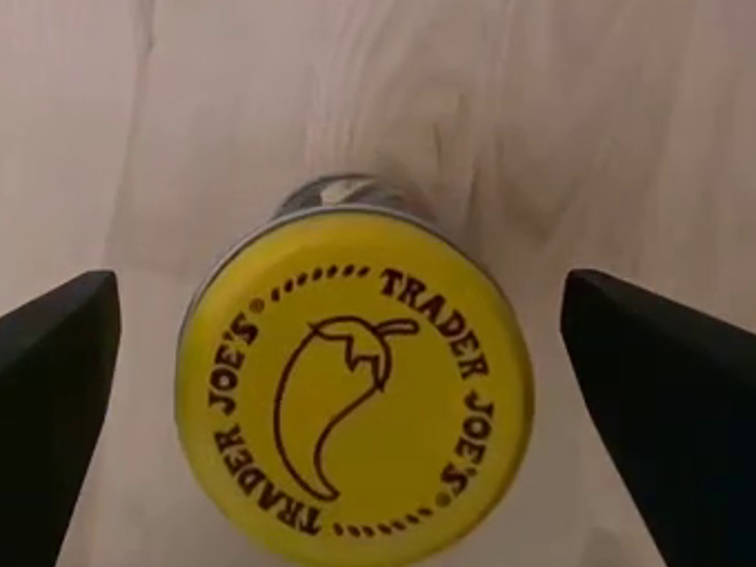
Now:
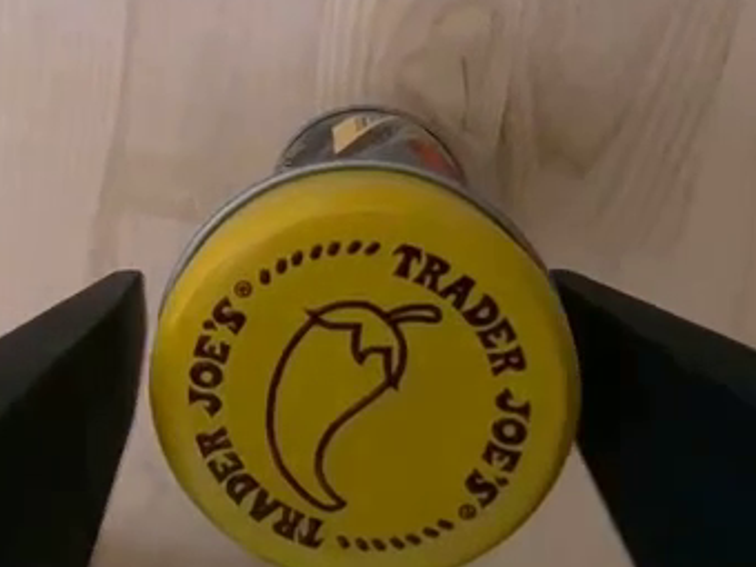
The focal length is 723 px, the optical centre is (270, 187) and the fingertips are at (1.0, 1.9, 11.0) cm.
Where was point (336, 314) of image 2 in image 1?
[333, 327]
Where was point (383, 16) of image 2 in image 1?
[364, 94]
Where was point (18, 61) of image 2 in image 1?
[34, 126]
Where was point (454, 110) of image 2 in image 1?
[428, 177]
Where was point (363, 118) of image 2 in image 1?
[347, 183]
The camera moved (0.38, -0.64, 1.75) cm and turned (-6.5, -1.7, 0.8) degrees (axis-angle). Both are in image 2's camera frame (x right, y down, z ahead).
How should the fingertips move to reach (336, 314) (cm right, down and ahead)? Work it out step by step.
Match in image 1: (333, 327)
Lens distortion: small
Corrected for the turn = (333, 327) rotated by (6.5, 1.7, -0.8) degrees = (355, 243)
Parallax in y = 243 - 314 = -71 px
Pixels from centre = 243 - 187 = 56 px
Depth = (focal length × move down - pixels from centre × move ahead) / parallax = (723 × (-0.64) - 56 × 1.75) / (-71) = (-462.72 - 98) / (-71) = -560.72 / (-71) = 7.9 cm
Right of the camera = (x - centre x) × depth / focal length = (336 - 270) × 7.9 / 723 = 0.7 cm
Down from the camera = (y - centre y) × depth / focal length = (314 - 187) × 7.9 / 723 = 1.4 cm
Offset = (right, down, depth) - fingertips = (0.7, 1.4, 7.9) - (1.0, 1.9, 11.0) = (-0.3, -0.5, -3.1) cm
Between the fingers? maybe
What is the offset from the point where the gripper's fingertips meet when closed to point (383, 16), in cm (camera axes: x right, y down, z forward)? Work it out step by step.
Match in image 1: (364, 94)
Lens distortion: small
Corrected for the turn = (364, 94) rotated by (6.5, 1.7, -0.8) degrees = (386, 7)
Parallax in y = 7 - 16 = -9 px, too small to triangulate
Estimated depth ≈ 17.2 cm
Right of the camera = (x - centre x) × depth / focal length = (383 - 270) × 17.2 / 723 = 2.7 cm
Down from the camera = (y - centre y) × depth / focal length = (16 - 187) × 17.2 / 723 = -4.1 cm
Offset = (right, down, depth) - fingertips = (2.7, -4.1, 17.2) - (1.0, 1.9, 11.0) = (1.7, -6.0, 6.2) cm
Between the fingers? no
